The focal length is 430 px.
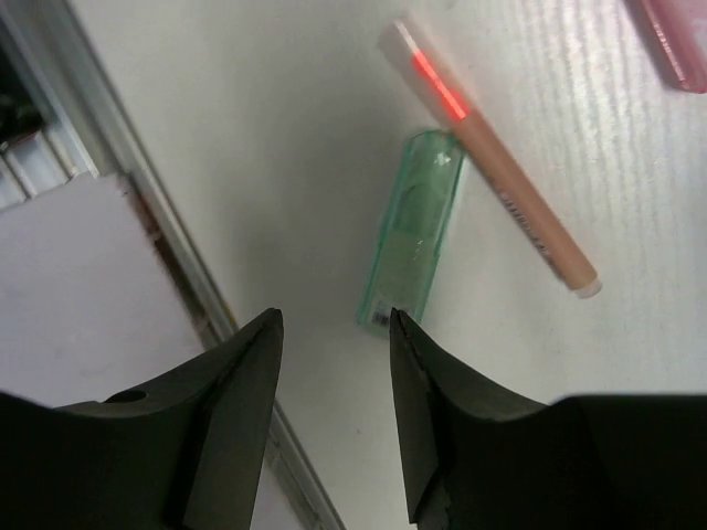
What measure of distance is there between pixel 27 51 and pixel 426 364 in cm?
20.5

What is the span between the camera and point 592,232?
157 mm

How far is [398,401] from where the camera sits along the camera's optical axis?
4.87 inches

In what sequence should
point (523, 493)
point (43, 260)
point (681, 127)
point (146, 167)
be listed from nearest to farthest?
1. point (523, 493)
2. point (681, 127)
3. point (146, 167)
4. point (43, 260)

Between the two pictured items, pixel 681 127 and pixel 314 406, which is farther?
pixel 314 406

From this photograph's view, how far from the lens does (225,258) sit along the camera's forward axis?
19.9 centimetres

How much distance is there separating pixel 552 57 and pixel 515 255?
2.72 inches

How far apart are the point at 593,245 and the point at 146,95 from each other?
184mm

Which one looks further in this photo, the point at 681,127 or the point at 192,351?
the point at 192,351

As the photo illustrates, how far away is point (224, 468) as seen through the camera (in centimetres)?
8.4

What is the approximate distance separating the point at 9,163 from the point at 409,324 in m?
0.20

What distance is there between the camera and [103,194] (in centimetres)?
19.6

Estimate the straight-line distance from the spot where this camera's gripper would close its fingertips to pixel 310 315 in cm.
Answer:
5.4

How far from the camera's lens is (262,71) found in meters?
0.16

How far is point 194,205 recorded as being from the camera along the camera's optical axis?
7.49 inches

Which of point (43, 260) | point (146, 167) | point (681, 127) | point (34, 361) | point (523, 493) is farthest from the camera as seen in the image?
point (34, 361)

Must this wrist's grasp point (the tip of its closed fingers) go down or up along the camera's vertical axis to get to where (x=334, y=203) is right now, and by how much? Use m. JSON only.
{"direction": "up", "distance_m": 0.044}

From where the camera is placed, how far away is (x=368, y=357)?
0.667 ft

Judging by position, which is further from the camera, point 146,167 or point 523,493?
point 146,167

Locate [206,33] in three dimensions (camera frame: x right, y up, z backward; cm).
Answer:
(-5.5, 8.8, -15.8)

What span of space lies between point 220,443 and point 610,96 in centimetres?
15.1

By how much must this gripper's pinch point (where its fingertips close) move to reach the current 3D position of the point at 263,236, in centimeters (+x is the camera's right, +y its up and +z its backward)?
(-3.3, 3.2, -4.0)

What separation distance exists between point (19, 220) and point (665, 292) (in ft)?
0.96

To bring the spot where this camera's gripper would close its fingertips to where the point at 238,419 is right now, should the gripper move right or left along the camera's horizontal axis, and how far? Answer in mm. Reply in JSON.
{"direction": "left", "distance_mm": 18}

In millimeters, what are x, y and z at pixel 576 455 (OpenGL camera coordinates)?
(18, -15, -34)

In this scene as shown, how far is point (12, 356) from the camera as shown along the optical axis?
26.2 cm

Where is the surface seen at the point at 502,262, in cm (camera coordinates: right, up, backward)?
(5.8, 0.4, -17.0)
